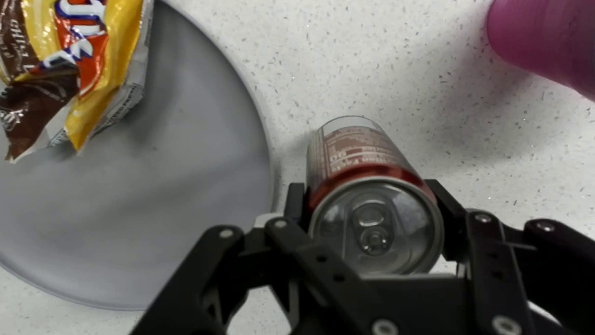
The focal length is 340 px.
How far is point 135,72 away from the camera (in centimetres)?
19.9

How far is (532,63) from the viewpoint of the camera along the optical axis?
0.179 m

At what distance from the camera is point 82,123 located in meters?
0.189

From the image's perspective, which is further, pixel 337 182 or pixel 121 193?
pixel 121 193

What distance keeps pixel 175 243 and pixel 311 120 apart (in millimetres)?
154

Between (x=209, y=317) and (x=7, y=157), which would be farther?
(x=7, y=157)

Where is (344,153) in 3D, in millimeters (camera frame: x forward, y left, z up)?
(157, -20, 5)

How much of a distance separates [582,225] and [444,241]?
0.674 ft

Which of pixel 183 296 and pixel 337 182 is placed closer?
pixel 183 296

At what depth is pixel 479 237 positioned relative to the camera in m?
0.102

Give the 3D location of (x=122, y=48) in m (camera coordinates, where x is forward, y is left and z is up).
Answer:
(0.184, 0.097, 0.062)

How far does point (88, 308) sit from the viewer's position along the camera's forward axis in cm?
32.2

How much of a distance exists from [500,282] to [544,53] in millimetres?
128

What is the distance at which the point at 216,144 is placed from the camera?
9.91 inches

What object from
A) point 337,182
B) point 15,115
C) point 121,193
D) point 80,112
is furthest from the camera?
point 121,193

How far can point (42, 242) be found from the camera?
29.0 centimetres

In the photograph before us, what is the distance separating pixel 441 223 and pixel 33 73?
0.219 m

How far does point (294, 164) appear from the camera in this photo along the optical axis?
260mm

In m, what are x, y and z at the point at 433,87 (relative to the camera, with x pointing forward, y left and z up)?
(0.235, -0.092, 0.053)

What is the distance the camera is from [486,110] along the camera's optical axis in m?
0.239

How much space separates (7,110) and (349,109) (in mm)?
216

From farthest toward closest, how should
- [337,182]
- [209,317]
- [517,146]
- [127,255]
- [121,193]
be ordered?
[127,255], [121,193], [517,146], [337,182], [209,317]

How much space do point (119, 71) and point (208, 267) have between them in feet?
0.464
